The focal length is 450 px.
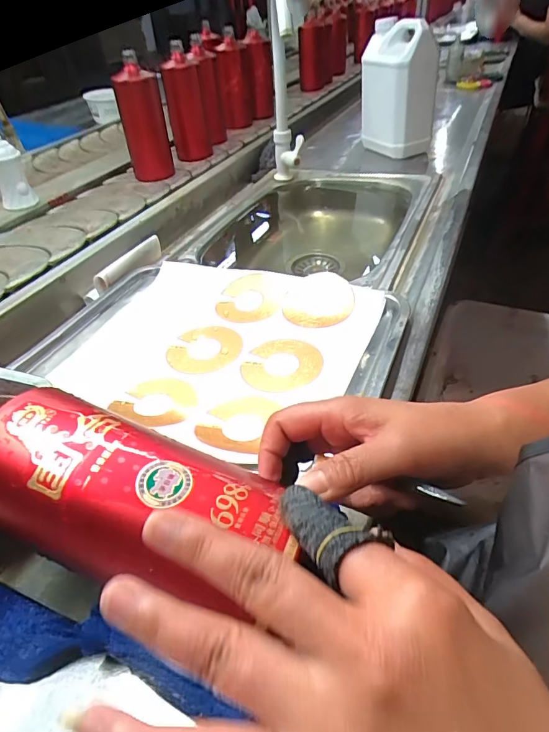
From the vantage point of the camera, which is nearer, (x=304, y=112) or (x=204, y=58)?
(x=204, y=58)

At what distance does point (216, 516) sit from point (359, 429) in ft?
0.312

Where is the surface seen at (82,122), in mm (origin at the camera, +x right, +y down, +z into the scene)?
(-692, -880, 1613)

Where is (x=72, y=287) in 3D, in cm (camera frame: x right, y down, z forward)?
(-28.1, -11.0, 62.3)

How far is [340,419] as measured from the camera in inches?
10.12

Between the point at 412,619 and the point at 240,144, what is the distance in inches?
44.68

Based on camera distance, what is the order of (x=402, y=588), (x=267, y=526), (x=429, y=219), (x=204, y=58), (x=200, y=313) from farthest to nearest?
(x=204, y=58)
(x=429, y=219)
(x=200, y=313)
(x=267, y=526)
(x=402, y=588)

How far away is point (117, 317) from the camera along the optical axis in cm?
55.6

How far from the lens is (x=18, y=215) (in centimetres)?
80.6

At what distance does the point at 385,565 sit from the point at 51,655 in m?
0.235

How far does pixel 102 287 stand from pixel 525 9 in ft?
7.862

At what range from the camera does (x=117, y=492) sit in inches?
8.42

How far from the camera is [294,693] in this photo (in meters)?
0.132

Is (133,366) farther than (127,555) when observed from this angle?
Yes

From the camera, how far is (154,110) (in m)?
0.887

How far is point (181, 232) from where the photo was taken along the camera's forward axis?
0.831 meters

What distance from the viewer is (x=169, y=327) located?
0.530m

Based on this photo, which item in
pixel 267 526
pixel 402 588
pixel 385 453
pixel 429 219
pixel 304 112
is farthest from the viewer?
pixel 304 112

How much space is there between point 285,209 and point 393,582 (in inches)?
34.62

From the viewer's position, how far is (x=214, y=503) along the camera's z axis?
0.211m

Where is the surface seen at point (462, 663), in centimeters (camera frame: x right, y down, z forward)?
(5.2, 8.3, 12.5)

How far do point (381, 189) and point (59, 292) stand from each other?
2.000 feet

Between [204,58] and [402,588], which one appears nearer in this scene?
[402,588]
